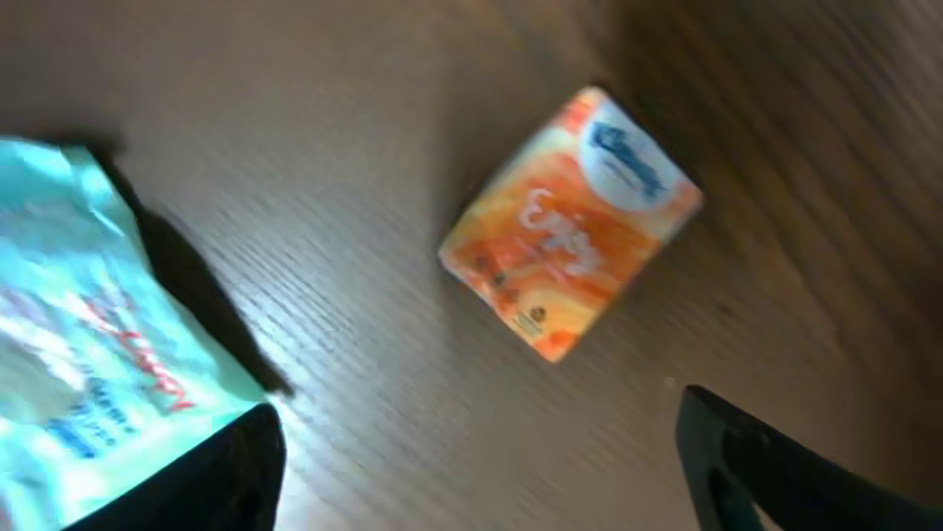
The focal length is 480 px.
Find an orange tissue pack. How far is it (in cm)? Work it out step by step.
Location: (573, 263)
Edge pixels: (491, 307), (649, 135)
Apparent size = √((649 - 491)² + (307 - 135)²) = 234 px
Actual size ≈ 7.2 cm
Distance = focal length × actual size / apparent size = 480 × 7.2 / 234 = 14.8 cm
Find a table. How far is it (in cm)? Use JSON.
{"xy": [370, 177], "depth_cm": 16.7}
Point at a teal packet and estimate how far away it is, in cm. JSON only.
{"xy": [89, 316], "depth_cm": 14.4}
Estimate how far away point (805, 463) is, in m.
0.066
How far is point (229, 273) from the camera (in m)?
0.169
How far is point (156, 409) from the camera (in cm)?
15.0
